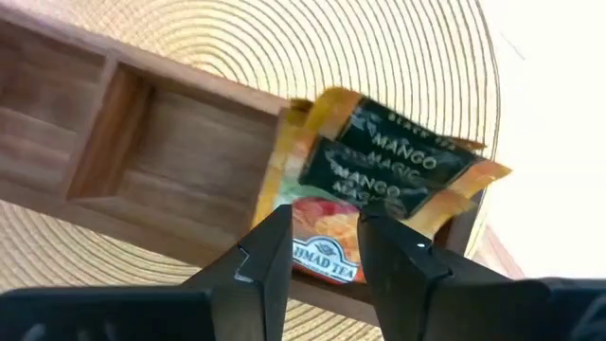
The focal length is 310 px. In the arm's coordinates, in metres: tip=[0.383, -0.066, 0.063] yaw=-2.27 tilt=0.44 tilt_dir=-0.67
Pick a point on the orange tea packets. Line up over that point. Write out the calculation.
Orange tea packets: at (388, 162)
Where the gripper would land: (329, 219)
Gap right in the picture: about 0.019 m
Gap up in the picture: about 0.020 m
Picture right, in the arm's axes = (cos(yaw), sin(yaw)) = (cos(-2.27), sin(-2.27)) = (-0.644, -0.765)
Picture up, in the arm's axes = (-sin(yaw), cos(yaw)) = (0.765, -0.644)
Move = gap right * picture right + gap up * picture up = 0.019 * (-0.644, -0.765) + 0.020 * (0.765, -0.644) = (0.003, -0.027) m
Goal = tip + move = (0.383, -0.066) + (0.003, -0.027) = (0.386, -0.093) m
Length of the move = sqrt(0.003^2 + (-0.027)^2) = 0.027 m
Lined up already (within 0.02 m)? 0.027 >= 0.02, so no
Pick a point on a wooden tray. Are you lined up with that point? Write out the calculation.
Wooden tray: at (180, 142)
Where the gripper would land: (329, 219)
Gap right in the picture: about -0.084 m
Gap up in the picture: about 0.041 m
Picture right, in the arm's axes = (cos(yaw), sin(yaw)) = (cos(-2.27), sin(-2.27)) = (-0.644, -0.765)
Picture up, in the arm's axes = (-sin(yaw), cos(yaw)) = (0.765, -0.644)
Move = gap right * picture right + gap up * picture up = -0.084 * (-0.644, -0.765) + 0.041 * (0.765, -0.644) = (0.085, 0.038) m
Goal = tip + move = (0.383, -0.066) + (0.085, 0.038) = (0.468, -0.028) m
Length of the move = sqrt(0.085^2 + 0.038^2) = 0.093 m
Lined up (within 0.02 m)? 0.093 >= 0.02, so no
